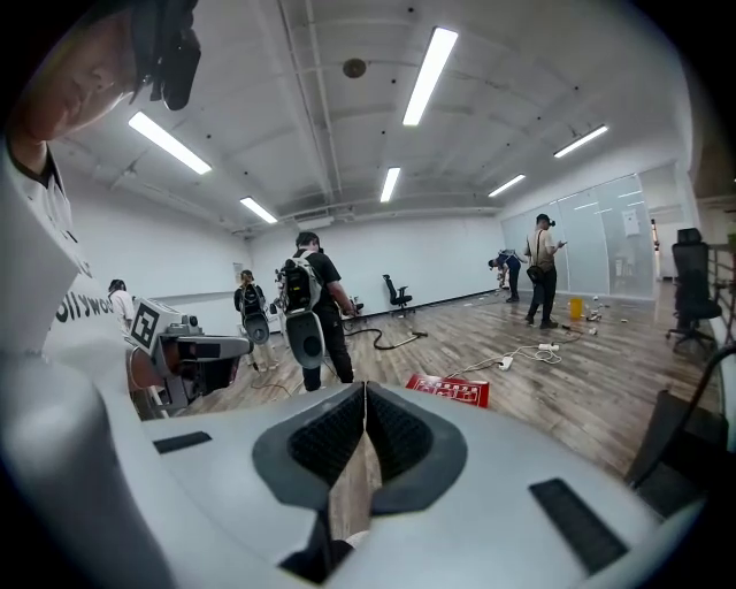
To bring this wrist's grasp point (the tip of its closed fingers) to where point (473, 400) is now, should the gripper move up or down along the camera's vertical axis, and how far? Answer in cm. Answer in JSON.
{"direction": "down", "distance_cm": 33.4}

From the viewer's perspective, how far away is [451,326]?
2.927m

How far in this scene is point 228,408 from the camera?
4.580 feet

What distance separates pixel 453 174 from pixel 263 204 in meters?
5.039

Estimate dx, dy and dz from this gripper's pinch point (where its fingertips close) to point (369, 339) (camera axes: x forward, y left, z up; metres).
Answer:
(2.976, -0.073, -0.686)

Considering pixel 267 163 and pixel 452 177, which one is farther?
pixel 452 177

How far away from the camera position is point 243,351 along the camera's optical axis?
8.18 inches

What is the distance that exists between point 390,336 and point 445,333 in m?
0.956

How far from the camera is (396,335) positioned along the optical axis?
3058 mm

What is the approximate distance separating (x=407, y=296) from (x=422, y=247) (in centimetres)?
154.9

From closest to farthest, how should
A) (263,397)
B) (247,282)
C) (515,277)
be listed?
(263,397), (247,282), (515,277)

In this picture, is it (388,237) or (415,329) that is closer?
(415,329)

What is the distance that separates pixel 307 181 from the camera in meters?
3.238

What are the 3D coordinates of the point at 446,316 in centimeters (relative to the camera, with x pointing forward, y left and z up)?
(356.6, -174.7, -39.2)

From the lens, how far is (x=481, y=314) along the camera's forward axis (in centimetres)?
317.9

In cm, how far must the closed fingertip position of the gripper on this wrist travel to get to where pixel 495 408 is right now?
146.7

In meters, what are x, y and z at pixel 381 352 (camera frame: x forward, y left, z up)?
(2.453, -0.220, -0.778)

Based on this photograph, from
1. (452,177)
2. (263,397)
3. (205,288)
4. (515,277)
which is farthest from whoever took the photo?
(452,177)

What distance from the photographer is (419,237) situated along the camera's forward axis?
485.1cm

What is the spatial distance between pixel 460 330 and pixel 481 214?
4.701 m

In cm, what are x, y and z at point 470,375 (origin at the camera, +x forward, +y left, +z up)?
(144.1, -100.0, -73.2)

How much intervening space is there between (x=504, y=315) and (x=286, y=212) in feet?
18.577

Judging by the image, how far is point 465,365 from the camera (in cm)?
164.5

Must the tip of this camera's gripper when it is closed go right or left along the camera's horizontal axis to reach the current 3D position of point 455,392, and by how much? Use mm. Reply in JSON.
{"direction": "right", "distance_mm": 373}

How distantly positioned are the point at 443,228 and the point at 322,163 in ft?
12.683

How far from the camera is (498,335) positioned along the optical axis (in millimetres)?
2092

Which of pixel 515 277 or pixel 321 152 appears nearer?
pixel 321 152
